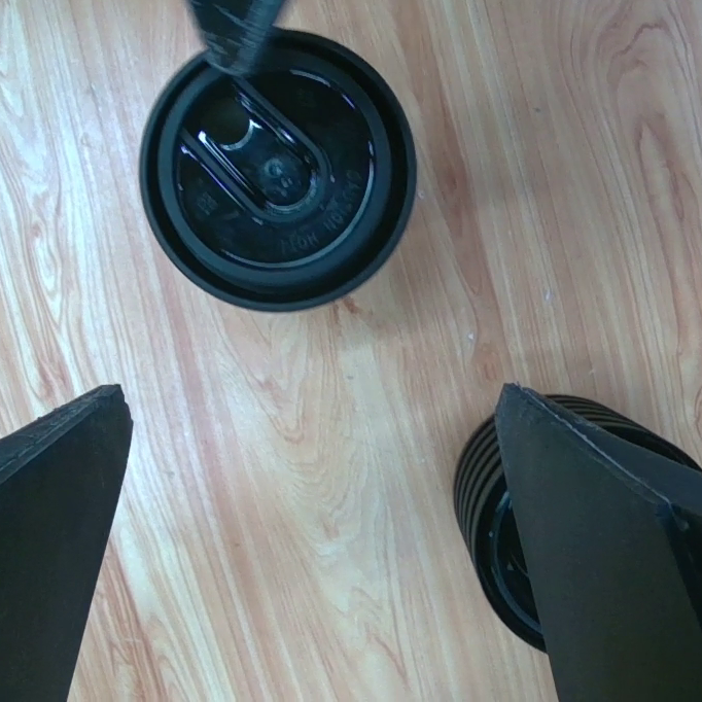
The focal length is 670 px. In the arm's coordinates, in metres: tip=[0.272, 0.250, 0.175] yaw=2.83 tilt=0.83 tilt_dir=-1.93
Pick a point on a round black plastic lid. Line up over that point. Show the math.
Round black plastic lid: pixel (278, 147)
Going straight down, the gripper lands at: (301, 349)
Offset right in the picture ≈ -0.008 m
Offset up in the picture ≈ 0.069 m
Picture right, in the arm's axes = (cos(yaw), sin(yaw)) = (cos(2.83), sin(2.83)) = (-0.952, 0.307)
Picture up, in the arm's axes = (-sin(yaw), cos(yaw)) = (-0.307, -0.952)
Move = offset right * picture right + offset up * picture up = -0.008 * (-0.952, 0.307) + 0.069 * (-0.307, -0.952) = (-0.014, -0.068) m
New position = tip + move = (0.272, 0.250) + (-0.014, -0.068) = (0.258, 0.182) m
Length of the move = sqrt((-0.014)^2 + (-0.068)^2) = 0.069 m
Lined up already (within 0.02 m)? 0.069 >= 0.02, so no
